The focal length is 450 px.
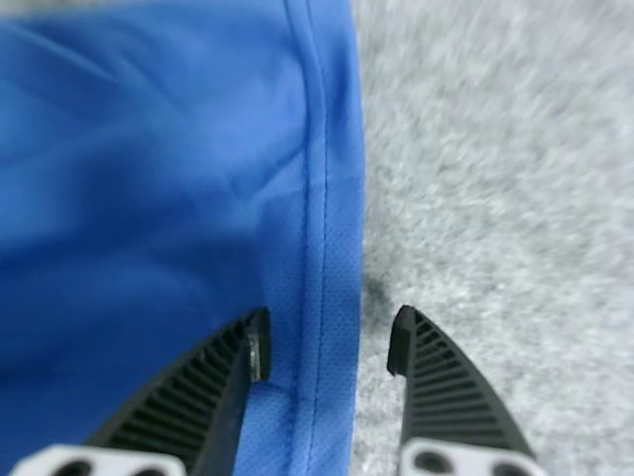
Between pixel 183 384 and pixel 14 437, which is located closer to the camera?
pixel 183 384

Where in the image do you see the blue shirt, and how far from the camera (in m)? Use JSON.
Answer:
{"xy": [150, 198], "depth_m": 0.137}

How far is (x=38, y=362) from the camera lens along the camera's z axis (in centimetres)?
13.0

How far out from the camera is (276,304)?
0.448 feet

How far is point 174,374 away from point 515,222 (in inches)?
4.38

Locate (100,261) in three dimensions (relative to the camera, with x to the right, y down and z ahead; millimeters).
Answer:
(-67, 7, 135)

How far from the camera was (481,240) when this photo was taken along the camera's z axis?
0.472 feet

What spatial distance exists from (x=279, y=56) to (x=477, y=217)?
0.274ft

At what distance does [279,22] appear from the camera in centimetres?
15.2

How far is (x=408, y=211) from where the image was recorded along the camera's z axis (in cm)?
14.6

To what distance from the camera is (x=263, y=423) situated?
0.428 feet

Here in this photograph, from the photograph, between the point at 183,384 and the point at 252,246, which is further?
the point at 252,246

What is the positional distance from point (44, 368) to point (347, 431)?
9.0 centimetres

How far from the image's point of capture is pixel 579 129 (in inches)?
5.84

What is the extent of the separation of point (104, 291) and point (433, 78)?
0.125 meters

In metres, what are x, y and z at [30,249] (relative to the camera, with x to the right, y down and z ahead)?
(-0.088, 0.003, 0.134)

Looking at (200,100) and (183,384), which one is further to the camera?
(200,100)

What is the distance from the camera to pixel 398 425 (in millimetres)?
137
